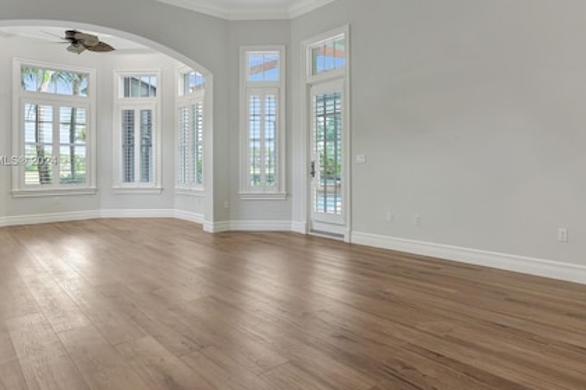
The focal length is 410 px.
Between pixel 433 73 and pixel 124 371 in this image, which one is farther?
pixel 433 73

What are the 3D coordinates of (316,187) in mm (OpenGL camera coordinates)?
(380, 136, -6235)

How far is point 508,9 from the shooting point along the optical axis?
12.5ft

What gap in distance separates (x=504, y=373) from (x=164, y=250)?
4.24 metres

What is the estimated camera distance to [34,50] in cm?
767

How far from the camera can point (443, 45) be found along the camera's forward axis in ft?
14.4

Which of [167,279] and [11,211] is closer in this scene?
[167,279]

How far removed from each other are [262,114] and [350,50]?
1.88m

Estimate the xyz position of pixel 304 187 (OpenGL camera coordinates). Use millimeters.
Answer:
(194, 139, -6391)

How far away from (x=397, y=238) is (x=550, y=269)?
5.79ft

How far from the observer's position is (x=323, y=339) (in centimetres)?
257

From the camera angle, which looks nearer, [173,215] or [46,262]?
[46,262]

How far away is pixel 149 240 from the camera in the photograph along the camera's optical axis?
6057 millimetres

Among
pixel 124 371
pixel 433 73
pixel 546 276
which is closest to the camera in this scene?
pixel 124 371

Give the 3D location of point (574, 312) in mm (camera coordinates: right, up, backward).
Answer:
(2033, -842, -2874)

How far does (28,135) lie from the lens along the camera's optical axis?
7.78 m

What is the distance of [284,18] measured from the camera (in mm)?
6428

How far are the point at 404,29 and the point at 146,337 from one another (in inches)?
167

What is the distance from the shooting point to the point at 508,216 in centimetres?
395

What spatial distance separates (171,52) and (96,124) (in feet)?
10.8

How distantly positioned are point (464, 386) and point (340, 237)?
156 inches

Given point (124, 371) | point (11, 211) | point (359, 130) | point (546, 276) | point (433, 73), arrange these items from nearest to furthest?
point (124, 371) → point (546, 276) → point (433, 73) → point (359, 130) → point (11, 211)

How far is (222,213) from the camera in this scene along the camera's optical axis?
674cm
